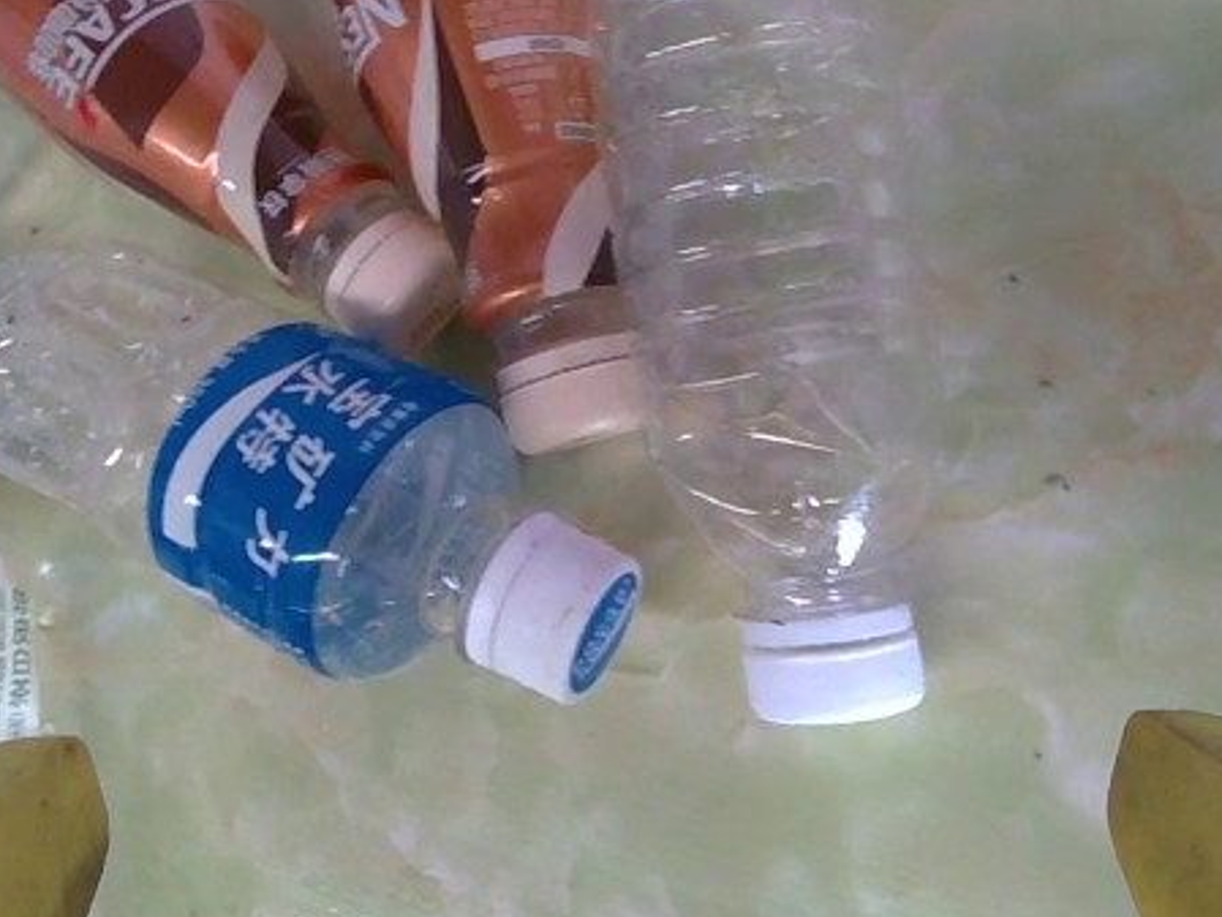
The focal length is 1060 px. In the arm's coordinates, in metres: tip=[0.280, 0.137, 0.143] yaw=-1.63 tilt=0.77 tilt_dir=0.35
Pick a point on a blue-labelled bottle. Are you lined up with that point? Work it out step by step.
Blue-labelled bottle: pixel (347, 499)
Spot straight below the gripper: (816, 708)
Error right in the picture: about -0.073 m
Error up in the picture: about 0.038 m
Picture right, in the arm's axes = (cos(yaw), sin(yaw)) = (cos(-1.63), sin(-1.63)) = (-0.059, -0.998)
Picture up, in the arm's axes = (-sin(yaw), cos(yaw)) = (0.998, -0.059)
Move = error right * picture right + error up * picture up = -0.073 * (-0.059, -0.998) + 0.038 * (0.998, -0.059) = (0.042, 0.071) m
Goal = tip + move = (0.280, 0.137) + (0.042, 0.071) = (0.322, 0.208) m
Distance to move = sqrt(0.042^2 + 0.071^2) = 0.082 m
Lined up (within 0.02 m)? 0.082 >= 0.02, so no
